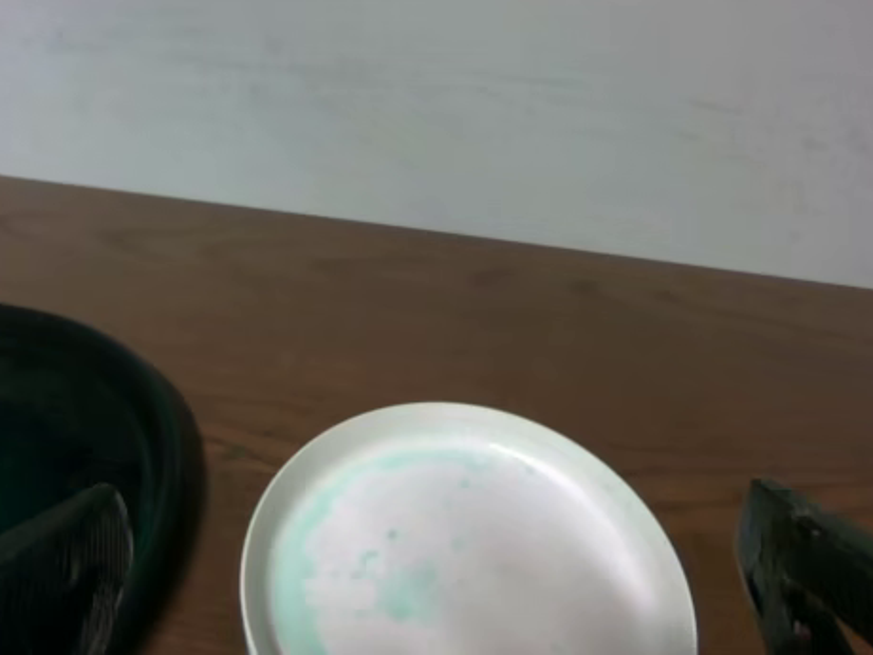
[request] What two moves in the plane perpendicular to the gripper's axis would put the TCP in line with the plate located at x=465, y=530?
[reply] Right 2.0 cm, then down 14.4 cm.
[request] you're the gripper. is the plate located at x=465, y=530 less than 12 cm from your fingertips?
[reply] No.
